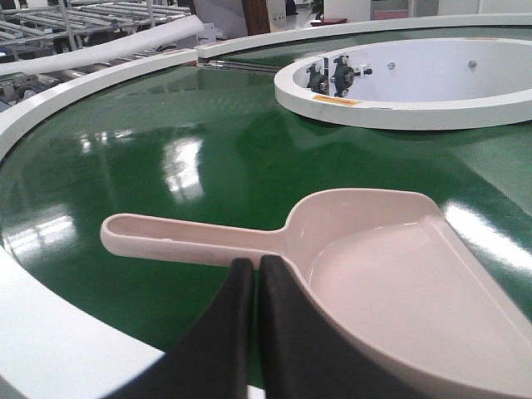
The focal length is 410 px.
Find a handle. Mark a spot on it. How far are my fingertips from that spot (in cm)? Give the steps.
Where the fingertips would meet: at (256, 283), depth ≈ 12.0 cm
Handle: at (128, 234), depth ≈ 27.5 cm
Ahead = object depth - fingertip depth = 27.5 - 12.0 = 15.5 cm
Right of the fingertips ≈ -8.5 cm
Down from the fingertips ≈ 0.6 cm
Total distance = sqrt(ahead^2 + right^2 + down^2) = sqrt(15.5^2 + (-8.5)^2 + 0.6^2) = 17.7 cm
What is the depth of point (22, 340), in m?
0.259
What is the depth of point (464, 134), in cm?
59.0
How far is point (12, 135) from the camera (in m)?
0.749
